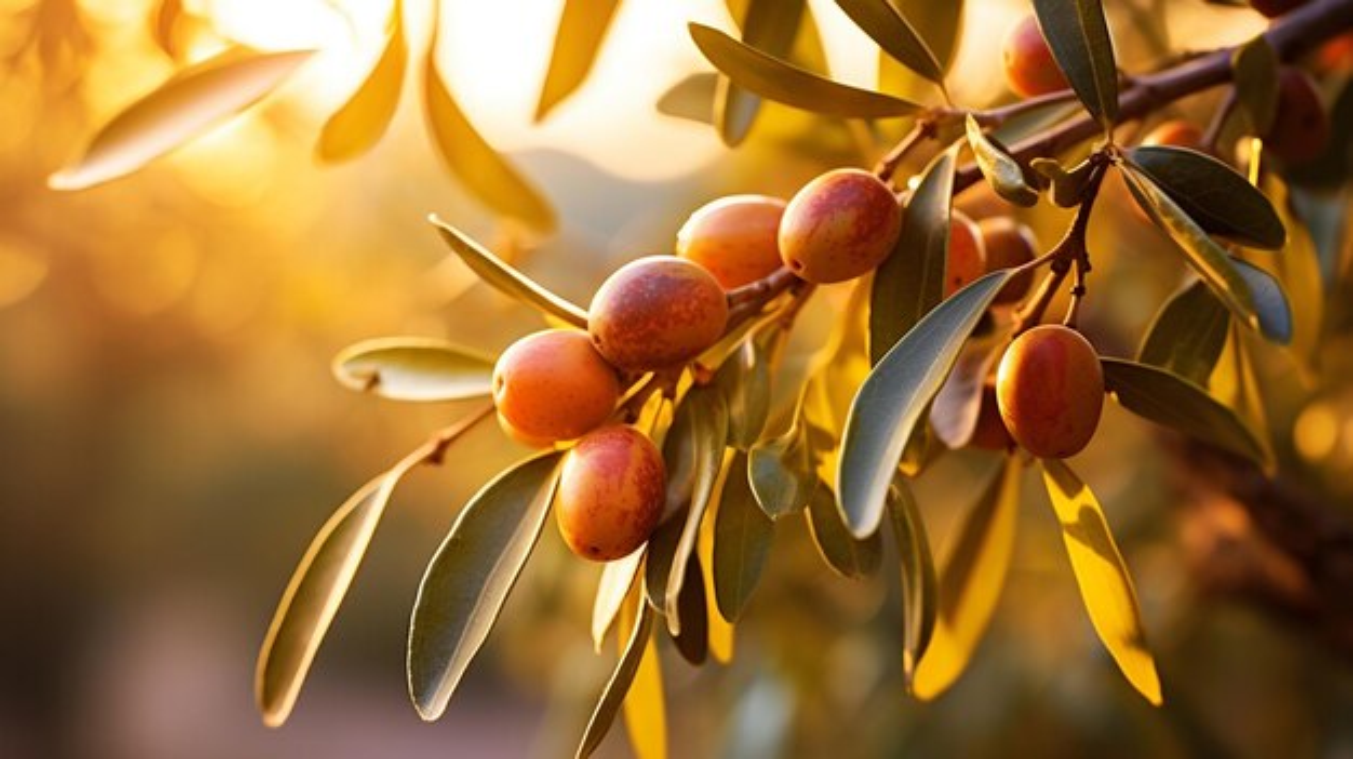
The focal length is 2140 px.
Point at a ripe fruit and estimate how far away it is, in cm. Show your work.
Location: (658, 314)
Edge pixels: (588, 331), (725, 297)
Apparent size = sqrt((725 - 588)^2 + (331 - 297)^2) = 141 px
Real size ≈ 2.2 cm
Depth = focal length * real size / apparent size = 2140 * 2.2 / 141 = 33.4 cm
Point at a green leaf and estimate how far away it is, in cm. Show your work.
Location: (474, 578)
Edge pixels: (413, 706), (541, 455)
Apparent size = sqrt((541 - 413)^2 + (706 - 455)^2) = 282 px
Real size ≈ 4.6 cm
Depth = focal length * real size / apparent size = 2140 * 4.6 / 282 = 34.9 cm
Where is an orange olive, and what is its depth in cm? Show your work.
Location: (610, 494)
Edge pixels: (591, 558), (630, 427)
Apparent size = sqrt((630 - 591)^2 + (558 - 427)^2) = 137 px
Real size ≈ 2.1 cm
Depth = focal length * real size / apparent size = 2140 * 2.1 / 137 = 32.8 cm
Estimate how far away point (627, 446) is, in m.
0.335
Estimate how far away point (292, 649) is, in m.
0.384
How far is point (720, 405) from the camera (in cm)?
35.5
